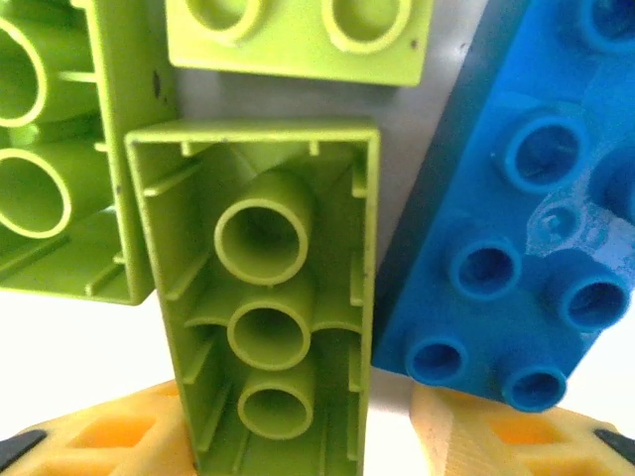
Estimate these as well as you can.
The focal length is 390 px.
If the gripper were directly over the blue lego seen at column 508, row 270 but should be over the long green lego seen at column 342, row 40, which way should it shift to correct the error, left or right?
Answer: left
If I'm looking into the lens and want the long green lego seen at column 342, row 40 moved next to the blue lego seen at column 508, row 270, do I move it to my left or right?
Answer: left
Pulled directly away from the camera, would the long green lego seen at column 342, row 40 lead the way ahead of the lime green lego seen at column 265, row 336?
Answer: no
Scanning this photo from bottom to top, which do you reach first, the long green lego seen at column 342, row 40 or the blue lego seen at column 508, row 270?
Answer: the blue lego
